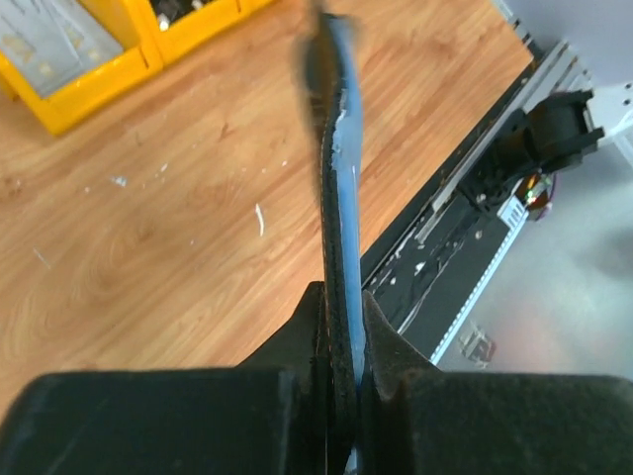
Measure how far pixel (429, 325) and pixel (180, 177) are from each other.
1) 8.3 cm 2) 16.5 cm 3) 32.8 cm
3) 32.8 cm
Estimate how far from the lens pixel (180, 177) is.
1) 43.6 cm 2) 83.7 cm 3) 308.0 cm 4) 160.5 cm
1) 43.6 cm
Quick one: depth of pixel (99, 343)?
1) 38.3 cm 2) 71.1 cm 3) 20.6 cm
1) 38.3 cm
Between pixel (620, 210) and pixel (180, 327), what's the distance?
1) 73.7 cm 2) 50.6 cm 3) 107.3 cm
1) 73.7 cm
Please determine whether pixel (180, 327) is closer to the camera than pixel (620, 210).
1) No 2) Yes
2) Yes
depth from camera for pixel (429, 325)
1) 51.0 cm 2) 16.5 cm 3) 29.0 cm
1) 51.0 cm
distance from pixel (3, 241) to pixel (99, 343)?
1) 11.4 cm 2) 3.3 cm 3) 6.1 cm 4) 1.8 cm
1) 11.4 cm
